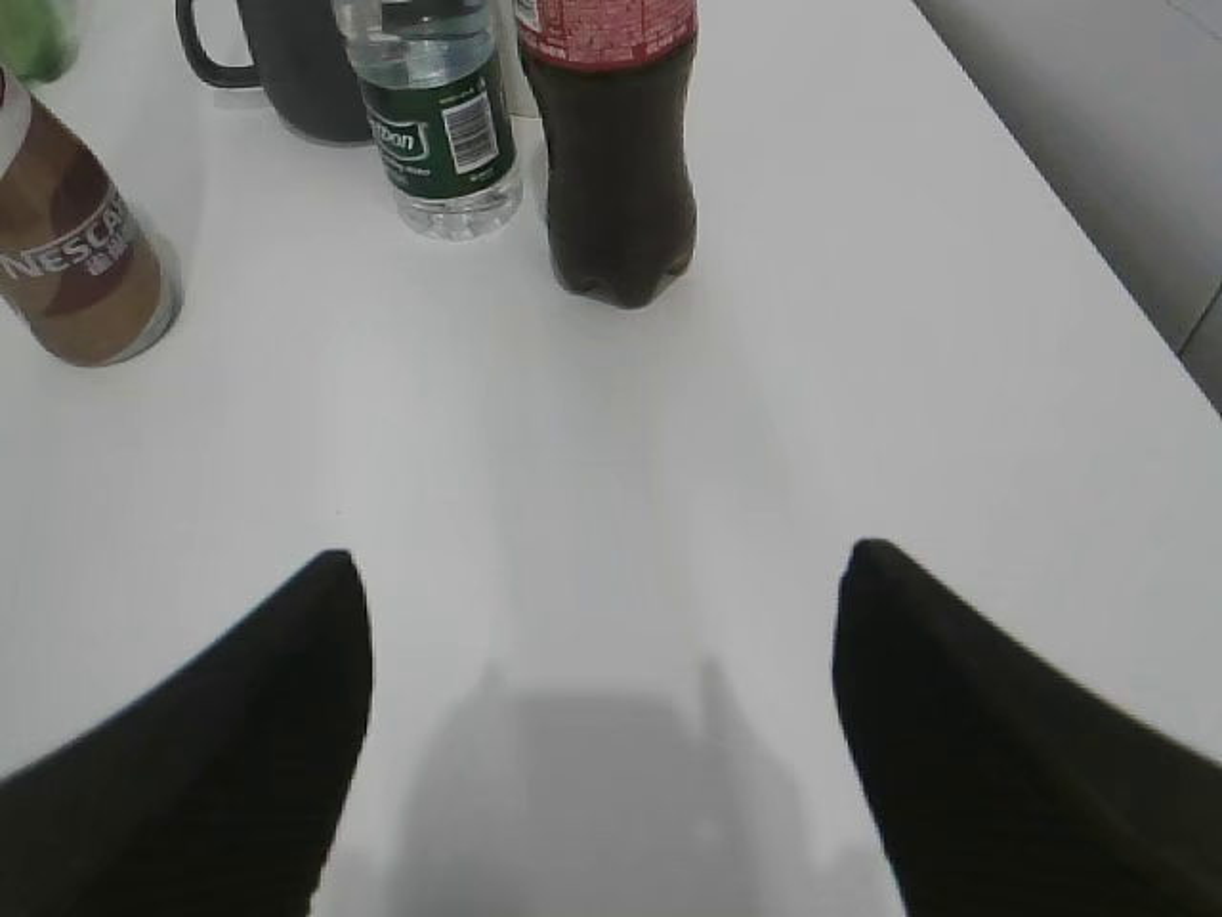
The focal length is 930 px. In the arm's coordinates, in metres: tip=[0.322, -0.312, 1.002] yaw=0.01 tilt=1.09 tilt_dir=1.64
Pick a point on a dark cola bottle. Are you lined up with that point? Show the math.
Dark cola bottle: pixel (608, 144)
Where the gripper would land if lowered vertically: (676, 884)
Error right in the picture: about -0.004 m
Error up in the picture: about 0.203 m
Picture right, in the arm's axes = (cos(yaw), sin(yaw)) = (cos(0.01), sin(0.01)) = (1.000, 0.010)
Picture up, in the arm's axes = (-sin(yaw), cos(yaw)) = (-0.010, 1.000)
Move = error right * picture right + error up * picture up = -0.004 * (1.000, 0.010) + 0.203 * (-0.010, 1.000) = (-0.006, 0.203) m
Target = tip + move = (0.322, -0.312) + (-0.006, 0.203) = (0.316, -0.109) m
Distance to move = sqrt((-0.006)^2 + 0.203^2) = 0.203 m
Lined up (within 0.02 m)? 0.203 >= 0.02, so no
